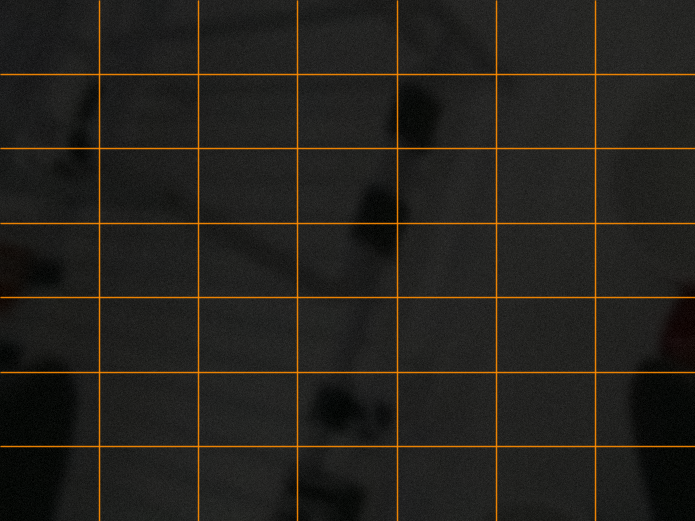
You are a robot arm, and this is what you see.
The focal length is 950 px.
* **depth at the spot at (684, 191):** 43 centimetres
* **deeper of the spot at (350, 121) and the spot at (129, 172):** the spot at (350, 121)
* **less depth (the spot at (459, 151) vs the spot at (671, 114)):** the spot at (671, 114)
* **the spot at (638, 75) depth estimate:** 51 centimetres
